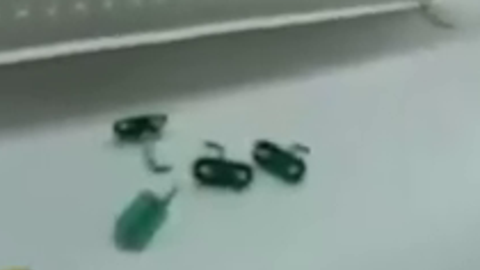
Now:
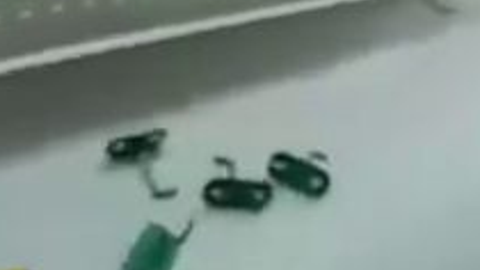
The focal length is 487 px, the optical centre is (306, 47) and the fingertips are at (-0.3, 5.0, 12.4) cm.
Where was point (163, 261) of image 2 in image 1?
[151, 221]
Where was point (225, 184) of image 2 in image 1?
[212, 163]
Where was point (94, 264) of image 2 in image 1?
[93, 227]
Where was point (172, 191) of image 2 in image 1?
[168, 167]
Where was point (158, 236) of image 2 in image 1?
[149, 201]
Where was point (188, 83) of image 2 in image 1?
[193, 79]
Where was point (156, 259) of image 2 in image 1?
[145, 219]
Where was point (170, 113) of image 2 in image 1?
[175, 103]
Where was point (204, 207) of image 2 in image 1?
[194, 182]
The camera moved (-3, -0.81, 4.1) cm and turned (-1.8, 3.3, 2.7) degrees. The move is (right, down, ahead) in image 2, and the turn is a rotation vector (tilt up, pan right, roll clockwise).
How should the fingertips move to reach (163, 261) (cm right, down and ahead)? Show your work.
Match in image 1: (151, 221)
Lens distortion: too large to triangulate
Depth by eye ≈ 24.3 cm
Right of the camera ≈ -7.9 cm
Down from the camera ≈ 11.9 cm
From the fingertips = (right, down, depth) − fingertips = (-7.9, 11.9, 24.3) − (-0.3, 5.0, 12.4) = (-7.6, 6.9, 11.9) cm
Between the fingers? no
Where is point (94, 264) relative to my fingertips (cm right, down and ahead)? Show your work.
Match in image 1: (93, 227)
Lens distortion: too large to triangulate
Depth by eye ≈ 23.3 cm
Right of the camera ≈ -11.8 cm
Down from the camera ≈ 12.0 cm
From the fingertips = (right, down, depth) − fingertips = (-11.8, 12.0, 23.3) − (-0.3, 5.0, 12.4) = (-11.5, 7.0, 10.9) cm
Between the fingers? no
